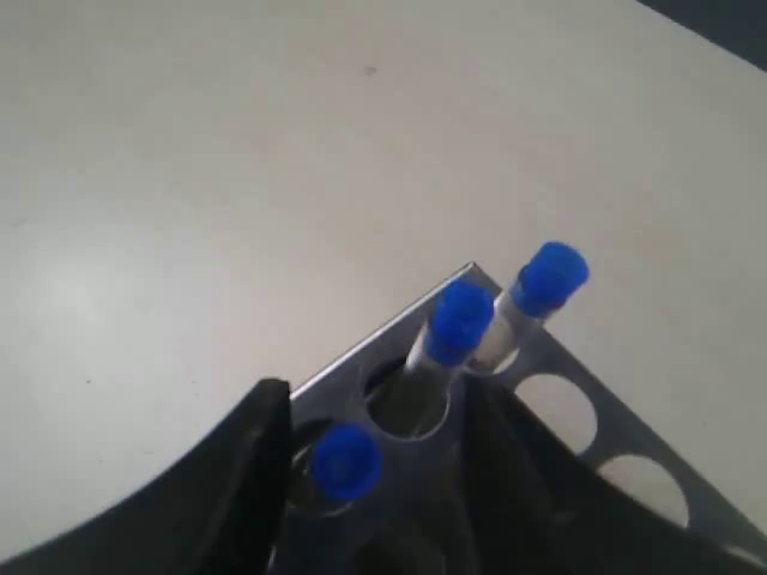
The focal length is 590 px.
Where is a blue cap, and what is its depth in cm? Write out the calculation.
Location: (555, 272)
Opposite edges: (520, 308), (577, 251)
Apparent size = sqrt((577 - 520)^2 + (308 - 251)^2) = 81 px
True size: about 1.8 cm
Distance = focal length * true size / apparent size = 590 * 1.8 / 81 = 13.1 cm
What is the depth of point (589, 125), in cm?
33.7
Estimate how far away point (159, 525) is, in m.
0.068
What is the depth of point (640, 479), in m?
0.220
